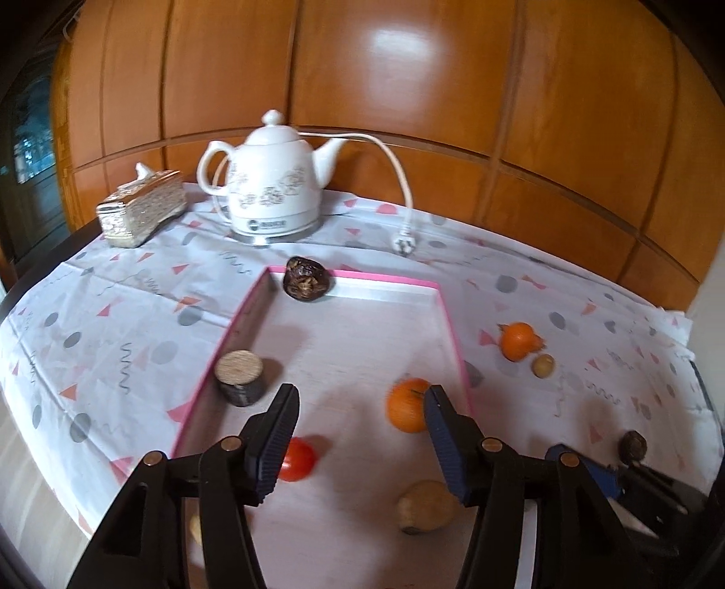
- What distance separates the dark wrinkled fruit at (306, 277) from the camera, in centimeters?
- 27.1 cm.
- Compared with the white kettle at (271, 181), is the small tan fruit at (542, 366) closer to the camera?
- Yes.
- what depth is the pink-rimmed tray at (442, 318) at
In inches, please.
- 10.0 in.
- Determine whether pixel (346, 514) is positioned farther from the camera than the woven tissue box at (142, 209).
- No.
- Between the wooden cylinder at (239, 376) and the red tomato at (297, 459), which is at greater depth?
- The wooden cylinder.
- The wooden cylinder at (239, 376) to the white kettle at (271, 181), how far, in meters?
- 0.268 m.
